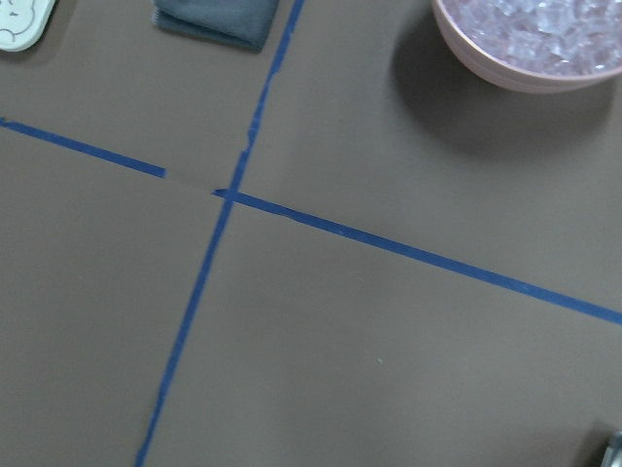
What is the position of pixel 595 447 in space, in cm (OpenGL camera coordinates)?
(23.5, -17.9, -37.1)

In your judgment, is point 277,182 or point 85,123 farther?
point 85,123

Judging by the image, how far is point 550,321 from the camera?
388 mm

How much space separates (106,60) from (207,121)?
13.1 cm

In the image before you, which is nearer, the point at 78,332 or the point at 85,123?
the point at 78,332

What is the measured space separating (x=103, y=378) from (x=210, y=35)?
35.3 centimetres

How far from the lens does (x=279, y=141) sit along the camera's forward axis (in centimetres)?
43.6

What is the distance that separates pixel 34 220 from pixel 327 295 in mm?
304

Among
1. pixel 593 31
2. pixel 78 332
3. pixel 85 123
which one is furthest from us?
pixel 85 123

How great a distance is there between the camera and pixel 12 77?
47.7cm

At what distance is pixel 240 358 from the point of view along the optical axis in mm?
412

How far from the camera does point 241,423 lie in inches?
15.90

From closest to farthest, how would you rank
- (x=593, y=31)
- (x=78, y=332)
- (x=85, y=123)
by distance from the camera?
(x=593, y=31)
(x=78, y=332)
(x=85, y=123)

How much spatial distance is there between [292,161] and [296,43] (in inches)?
4.79

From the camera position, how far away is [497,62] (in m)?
0.34

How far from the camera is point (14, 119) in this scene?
470 millimetres

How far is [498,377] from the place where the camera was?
1.270ft

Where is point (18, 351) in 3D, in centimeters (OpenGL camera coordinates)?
(-28.5, -11.6, -43.4)

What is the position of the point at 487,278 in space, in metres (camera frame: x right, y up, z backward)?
(0.155, -0.041, -0.399)

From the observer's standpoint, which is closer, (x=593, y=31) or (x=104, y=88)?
(x=593, y=31)

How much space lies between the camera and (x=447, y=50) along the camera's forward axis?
43.0 cm

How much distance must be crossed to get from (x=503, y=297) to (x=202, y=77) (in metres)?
0.36

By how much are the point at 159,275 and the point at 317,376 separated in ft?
0.58
